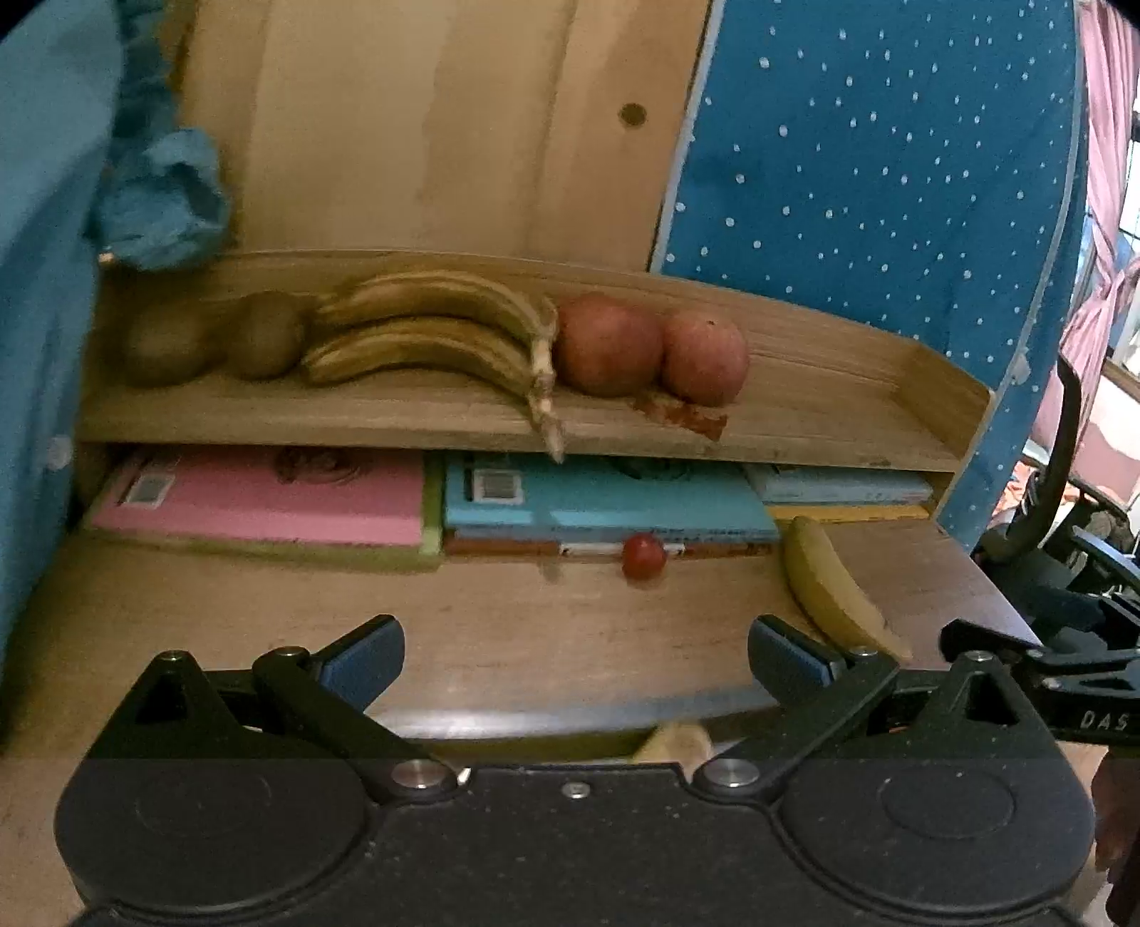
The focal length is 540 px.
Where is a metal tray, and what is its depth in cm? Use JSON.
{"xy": [542, 721], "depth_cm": 20.3}
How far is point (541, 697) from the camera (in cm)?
22.7
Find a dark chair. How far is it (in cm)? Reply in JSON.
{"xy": [1019, 538], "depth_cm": 82.4}
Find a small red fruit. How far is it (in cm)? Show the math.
Pixel: (642, 555)
Edge pixels: (644, 533), (644, 581)
Size in the image = 581 − 533 = 48 px
Real size ≈ 2.7 cm
Distance from the camera = focal length × real size / size in the image = 540 × 2.7 / 48 = 30.4 cm
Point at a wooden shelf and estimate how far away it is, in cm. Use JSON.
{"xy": [456, 418], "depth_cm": 28.1}
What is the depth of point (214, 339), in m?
0.255
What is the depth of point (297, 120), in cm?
25.1
